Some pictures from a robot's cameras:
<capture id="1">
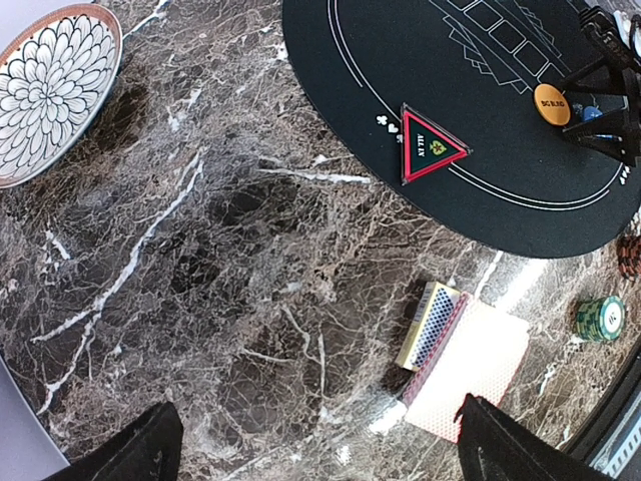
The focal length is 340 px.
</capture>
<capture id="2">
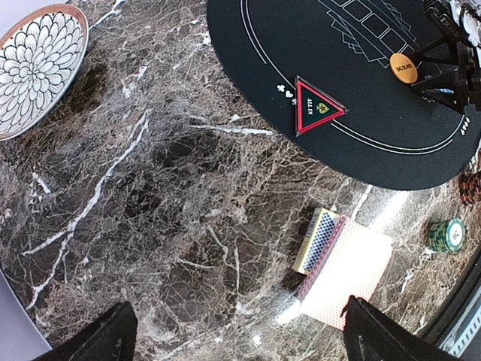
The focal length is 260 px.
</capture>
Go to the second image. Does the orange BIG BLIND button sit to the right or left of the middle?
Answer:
right
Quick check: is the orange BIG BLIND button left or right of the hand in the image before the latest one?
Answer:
right
